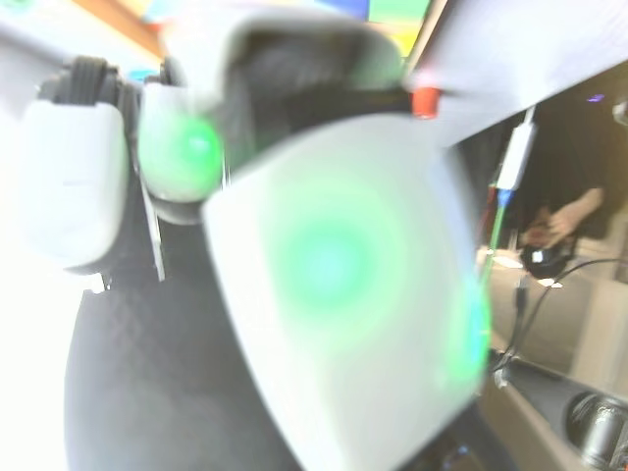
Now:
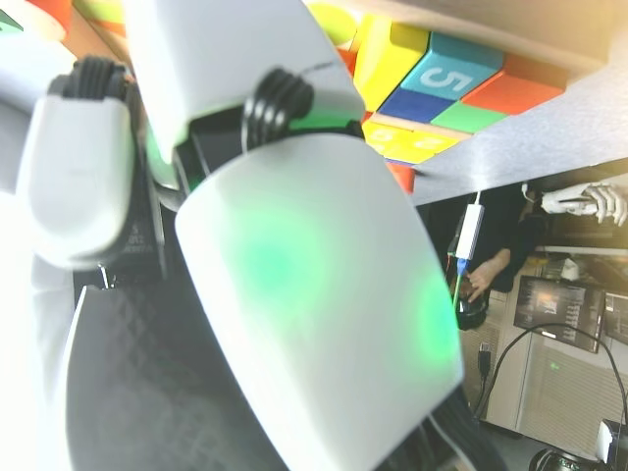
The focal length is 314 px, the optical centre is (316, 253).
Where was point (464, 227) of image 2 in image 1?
[509, 153]
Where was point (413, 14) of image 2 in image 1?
out of view
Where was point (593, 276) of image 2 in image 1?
out of view
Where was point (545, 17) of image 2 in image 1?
out of view
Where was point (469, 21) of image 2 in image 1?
out of view
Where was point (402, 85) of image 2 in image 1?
out of view
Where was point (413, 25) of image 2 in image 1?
out of view
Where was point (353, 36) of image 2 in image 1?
out of view
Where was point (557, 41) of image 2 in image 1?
out of view
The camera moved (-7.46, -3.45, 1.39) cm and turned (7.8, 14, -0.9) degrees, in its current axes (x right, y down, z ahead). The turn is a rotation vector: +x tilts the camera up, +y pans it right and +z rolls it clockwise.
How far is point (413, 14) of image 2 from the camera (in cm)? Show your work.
Match in image 1: out of view, so can't triangulate
Depth by eye ≈ 10.1 cm
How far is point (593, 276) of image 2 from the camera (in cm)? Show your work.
Match in image 1: out of view, so can't triangulate
Depth by eye ≈ 164.0 cm
